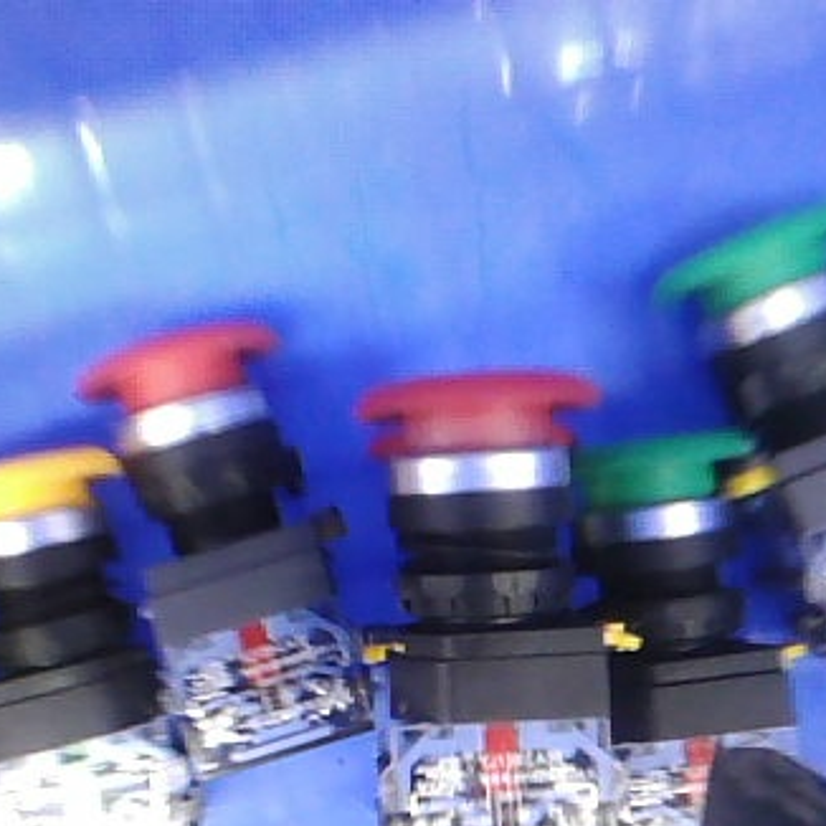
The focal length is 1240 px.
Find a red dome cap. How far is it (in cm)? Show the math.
Pixel: (193, 361)
Edges: (79, 391), (278, 340)
Size in pixels = sqrt((278 - 79)**2 + (391 - 340)**2) = 205 px
True size ~ 3.6 cm
Distance from the camera = focal length * true size / size in pixels = 1240 * 3.6 / 205 = 21.8 cm
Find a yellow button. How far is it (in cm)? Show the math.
Pixel: (19, 487)
Edges: (7, 458), (18, 518)
Size in pixels = sqrt((18 - 7)**2 + (518 - 458)**2) = 61 px
True size ~ 1.1 cm
Distance from the camera = focal length * true size / size in pixels = 1240 * 1.1 / 61 = 22.4 cm
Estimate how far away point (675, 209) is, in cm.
24.8
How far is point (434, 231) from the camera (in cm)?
24.7
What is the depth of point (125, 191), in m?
0.247
